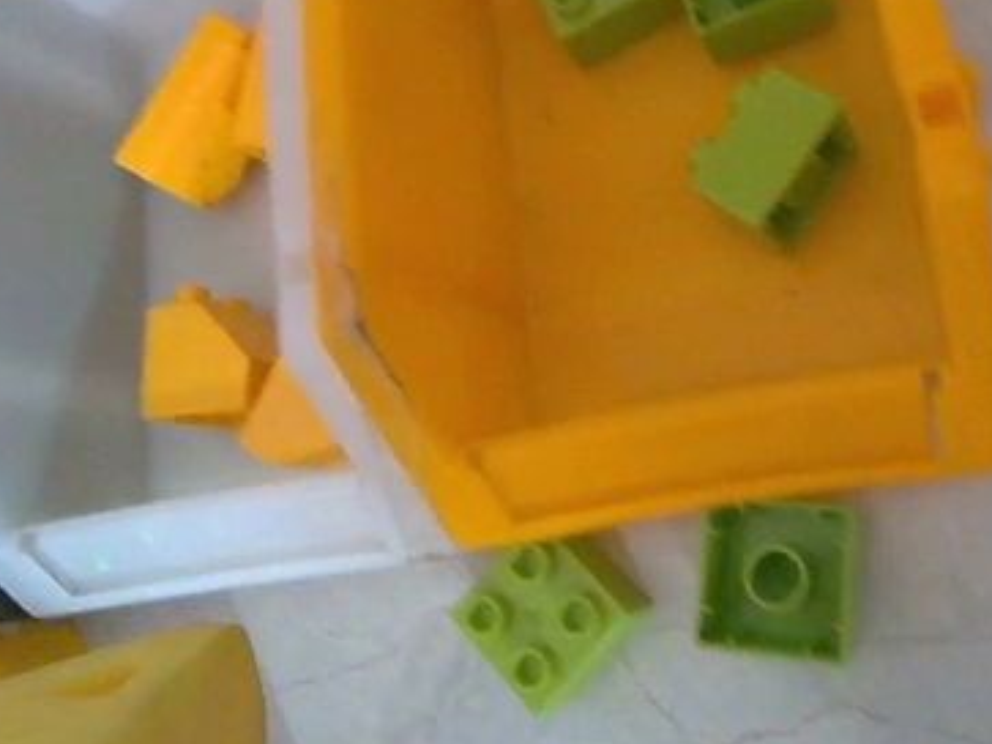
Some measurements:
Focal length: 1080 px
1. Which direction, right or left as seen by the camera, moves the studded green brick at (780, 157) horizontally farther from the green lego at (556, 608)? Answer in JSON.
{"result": "right"}
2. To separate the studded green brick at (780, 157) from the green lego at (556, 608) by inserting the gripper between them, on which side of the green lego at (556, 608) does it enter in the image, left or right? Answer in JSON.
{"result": "right"}
